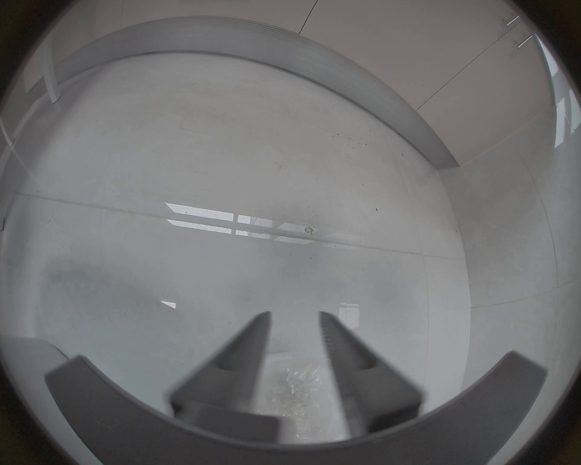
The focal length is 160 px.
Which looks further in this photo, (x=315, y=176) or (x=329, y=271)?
(x=315, y=176)

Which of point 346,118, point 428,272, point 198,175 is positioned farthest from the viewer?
point 346,118

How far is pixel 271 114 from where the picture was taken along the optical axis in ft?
0.654

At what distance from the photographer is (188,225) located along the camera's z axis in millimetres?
120

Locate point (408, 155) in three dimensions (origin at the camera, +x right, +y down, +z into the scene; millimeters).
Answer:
(377, -245, 395)

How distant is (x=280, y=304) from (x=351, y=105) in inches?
19.77

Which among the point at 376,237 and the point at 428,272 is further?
the point at 428,272

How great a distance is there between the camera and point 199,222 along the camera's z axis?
125 millimetres

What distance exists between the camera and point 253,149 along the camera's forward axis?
16.8cm

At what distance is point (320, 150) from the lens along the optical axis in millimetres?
216

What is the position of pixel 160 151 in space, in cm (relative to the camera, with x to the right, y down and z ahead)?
(-13.7, -8.5, 12.3)

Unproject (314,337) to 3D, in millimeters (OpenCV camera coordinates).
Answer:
(24, 103, 135)

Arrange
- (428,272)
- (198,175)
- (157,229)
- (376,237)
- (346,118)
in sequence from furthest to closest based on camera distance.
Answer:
(346,118)
(428,272)
(376,237)
(198,175)
(157,229)

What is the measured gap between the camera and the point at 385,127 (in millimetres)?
395

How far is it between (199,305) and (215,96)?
273mm

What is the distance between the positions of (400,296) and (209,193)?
28.3 cm

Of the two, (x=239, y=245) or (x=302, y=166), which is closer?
(x=239, y=245)

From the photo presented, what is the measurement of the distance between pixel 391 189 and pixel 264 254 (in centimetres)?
27.7

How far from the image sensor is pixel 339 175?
214 mm

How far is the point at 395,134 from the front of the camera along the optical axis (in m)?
0.416

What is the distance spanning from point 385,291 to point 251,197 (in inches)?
8.29

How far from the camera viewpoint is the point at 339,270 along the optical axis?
169mm

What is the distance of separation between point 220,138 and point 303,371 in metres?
0.259
